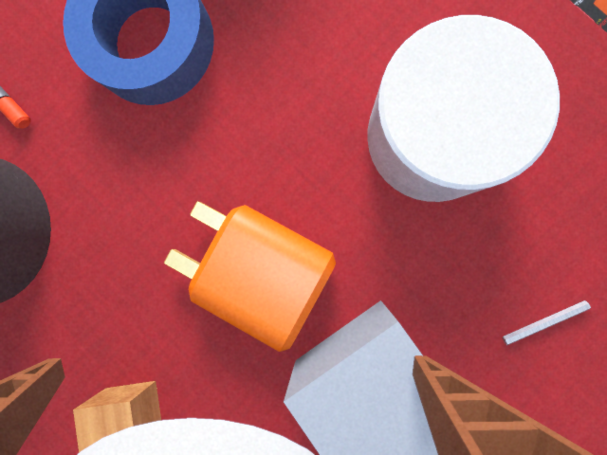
Question: What distance is the surface at (238, 168) from the camera at?
Answer: 6.9 inches

Question: Give me the range from the camera to the surface at (440, 282).
Answer: 6.6 inches

Question: Distance of the charger at (256, 274) from the lens?
Answer: 5.9 inches

Question: Estimate the distance between the camera and the block at (361, 391).
Answer: 4.9 inches

